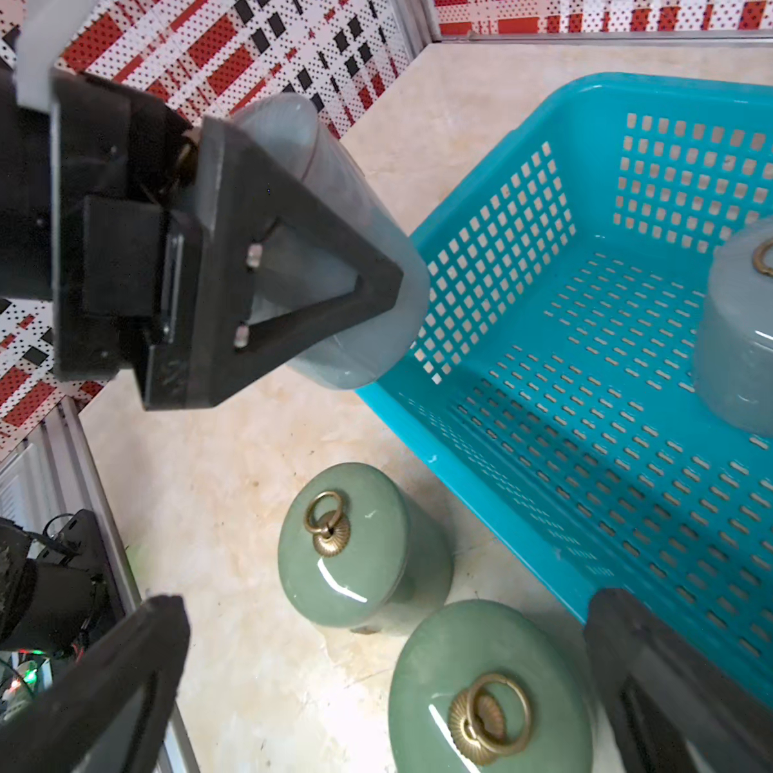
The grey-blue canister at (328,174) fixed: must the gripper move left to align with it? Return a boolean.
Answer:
True
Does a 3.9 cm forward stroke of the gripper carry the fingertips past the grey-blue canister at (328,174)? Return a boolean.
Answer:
False
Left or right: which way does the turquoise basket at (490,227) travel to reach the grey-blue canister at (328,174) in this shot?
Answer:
Left
